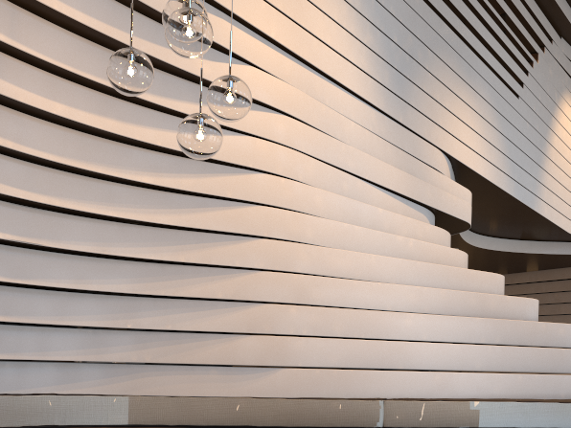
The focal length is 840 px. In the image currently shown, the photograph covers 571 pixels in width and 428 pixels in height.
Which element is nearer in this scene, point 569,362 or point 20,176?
point 20,176

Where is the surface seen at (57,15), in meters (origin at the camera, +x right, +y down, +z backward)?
(-0.95, -0.81, -3.79)

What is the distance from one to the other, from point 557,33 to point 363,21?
18.6ft

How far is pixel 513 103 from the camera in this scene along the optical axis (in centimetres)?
885

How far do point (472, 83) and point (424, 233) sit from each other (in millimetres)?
2144

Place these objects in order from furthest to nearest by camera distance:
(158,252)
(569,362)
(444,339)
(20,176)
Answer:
1. (569,362)
2. (444,339)
3. (158,252)
4. (20,176)

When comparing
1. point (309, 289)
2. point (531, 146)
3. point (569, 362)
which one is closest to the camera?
point (309, 289)

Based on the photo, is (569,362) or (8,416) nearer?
(8,416)

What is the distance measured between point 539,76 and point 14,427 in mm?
7477

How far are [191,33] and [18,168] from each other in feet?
4.15

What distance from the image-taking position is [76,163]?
4.07 metres

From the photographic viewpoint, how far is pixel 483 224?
10.5 metres

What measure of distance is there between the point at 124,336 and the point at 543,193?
6606 millimetres

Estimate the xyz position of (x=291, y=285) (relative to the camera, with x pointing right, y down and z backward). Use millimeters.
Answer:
(34, 406, -4819)

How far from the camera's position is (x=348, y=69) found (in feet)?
18.6

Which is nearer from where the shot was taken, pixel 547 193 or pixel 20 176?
pixel 20 176

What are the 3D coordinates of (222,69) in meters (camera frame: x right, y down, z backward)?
(-0.32, -0.73, -4.58)

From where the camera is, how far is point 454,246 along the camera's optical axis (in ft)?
36.9

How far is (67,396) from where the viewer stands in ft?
14.5

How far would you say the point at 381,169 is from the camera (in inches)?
234

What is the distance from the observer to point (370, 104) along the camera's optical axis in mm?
5985

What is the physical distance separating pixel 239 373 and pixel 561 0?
718cm

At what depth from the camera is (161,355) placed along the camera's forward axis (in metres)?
4.57
